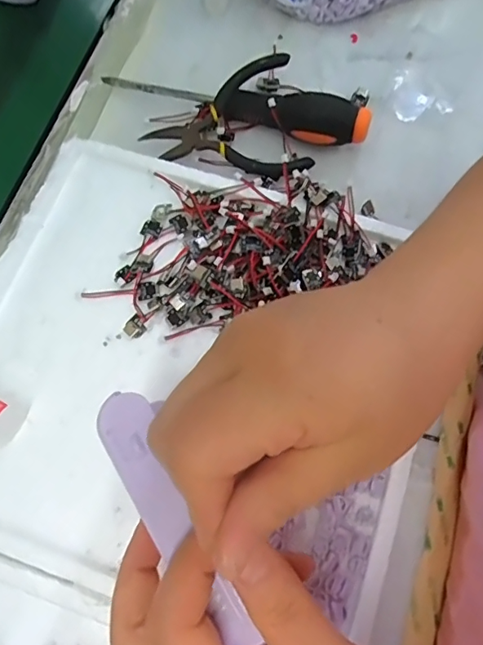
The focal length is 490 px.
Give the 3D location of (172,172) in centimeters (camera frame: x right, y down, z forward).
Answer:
(-4.6, -10.1, 32.8)

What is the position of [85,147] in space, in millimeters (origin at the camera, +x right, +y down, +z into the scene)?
(-108, -121, 337)

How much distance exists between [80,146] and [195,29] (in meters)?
0.147

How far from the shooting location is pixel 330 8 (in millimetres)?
380

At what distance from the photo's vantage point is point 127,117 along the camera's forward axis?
368 millimetres

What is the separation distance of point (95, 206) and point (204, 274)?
9.5 centimetres

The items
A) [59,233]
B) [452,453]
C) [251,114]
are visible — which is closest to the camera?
[452,453]

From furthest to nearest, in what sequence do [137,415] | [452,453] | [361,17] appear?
[361,17] → [452,453] → [137,415]

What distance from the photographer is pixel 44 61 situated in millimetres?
380

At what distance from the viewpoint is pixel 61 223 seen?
1.053 feet

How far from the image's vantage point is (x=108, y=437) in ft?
0.649

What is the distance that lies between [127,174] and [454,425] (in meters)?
0.266

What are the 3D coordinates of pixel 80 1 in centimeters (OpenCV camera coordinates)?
(-12.1, -24.2, 36.8)

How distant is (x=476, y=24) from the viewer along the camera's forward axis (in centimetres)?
39.2

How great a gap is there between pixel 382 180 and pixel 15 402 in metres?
0.282

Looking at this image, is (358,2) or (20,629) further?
(358,2)

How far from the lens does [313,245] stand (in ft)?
0.996

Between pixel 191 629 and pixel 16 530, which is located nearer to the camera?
pixel 191 629

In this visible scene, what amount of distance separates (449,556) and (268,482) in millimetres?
180

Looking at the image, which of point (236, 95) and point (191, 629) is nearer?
point (191, 629)

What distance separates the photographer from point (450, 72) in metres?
0.374

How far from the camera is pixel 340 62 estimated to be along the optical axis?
383 mm

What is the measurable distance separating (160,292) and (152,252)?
3.1 centimetres
